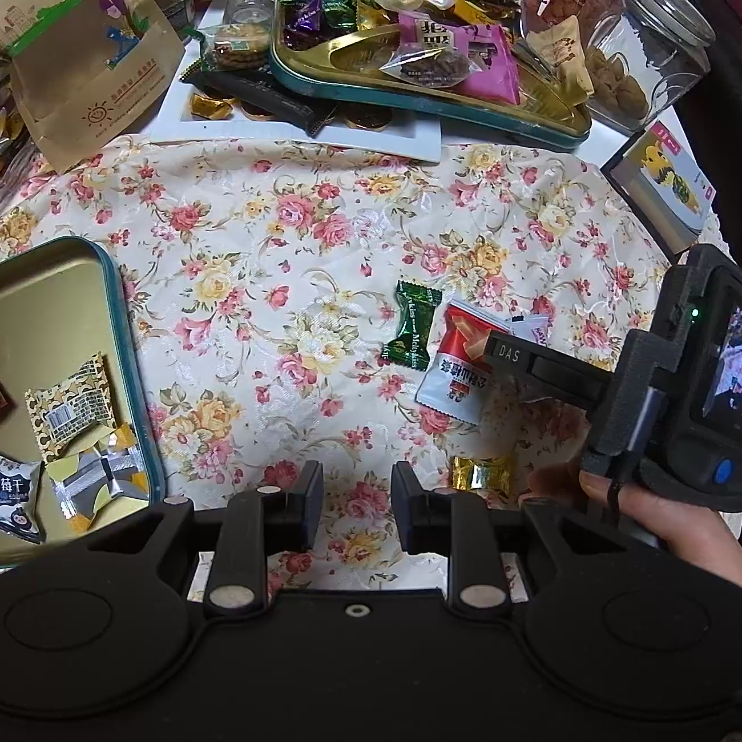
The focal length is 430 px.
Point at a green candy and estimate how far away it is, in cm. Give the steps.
Position in the image: (407, 349)
Edges: (403, 365), (421, 286)
Size in the image = √((421 - 403)² + (365 - 286)²) = 81 px
True size ≈ 5.6 cm
Distance = focal length × true size / size in the image = 430 × 5.6 / 81 = 29.7 cm
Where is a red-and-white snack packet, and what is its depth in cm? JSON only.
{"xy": [455, 387], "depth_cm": 27.7}
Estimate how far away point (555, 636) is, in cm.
4.7
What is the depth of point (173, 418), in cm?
25.3
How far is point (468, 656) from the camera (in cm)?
4.8
